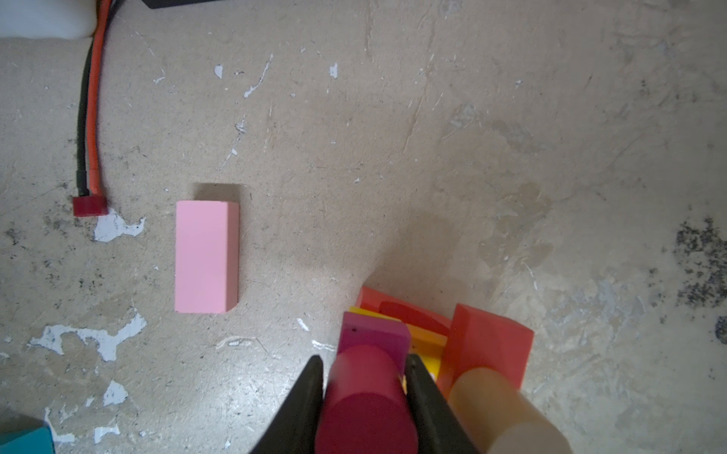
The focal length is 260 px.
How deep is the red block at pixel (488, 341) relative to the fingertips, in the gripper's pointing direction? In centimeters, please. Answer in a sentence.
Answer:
The remaining forward travel before the fingers are even with the red block at pixel (488, 341) is 1.3 cm.
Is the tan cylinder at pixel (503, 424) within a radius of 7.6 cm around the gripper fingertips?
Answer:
Yes.
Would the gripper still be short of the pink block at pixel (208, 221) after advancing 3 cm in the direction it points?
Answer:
Yes.
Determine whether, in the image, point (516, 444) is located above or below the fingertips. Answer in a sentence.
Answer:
In the image, point (516, 444) is below the fingertips.
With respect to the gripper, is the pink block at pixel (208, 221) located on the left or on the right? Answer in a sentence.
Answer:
The pink block at pixel (208, 221) lies to the gripper's left.
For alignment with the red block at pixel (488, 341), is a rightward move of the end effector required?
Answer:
Yes.
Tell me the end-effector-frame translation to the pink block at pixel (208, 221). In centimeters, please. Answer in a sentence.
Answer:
The gripper should go 8.6 cm to the left, 2.5 cm up and 7.0 cm forward.
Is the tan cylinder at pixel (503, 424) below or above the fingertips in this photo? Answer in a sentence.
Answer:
The tan cylinder at pixel (503, 424) appears below the fingertips in the photo.
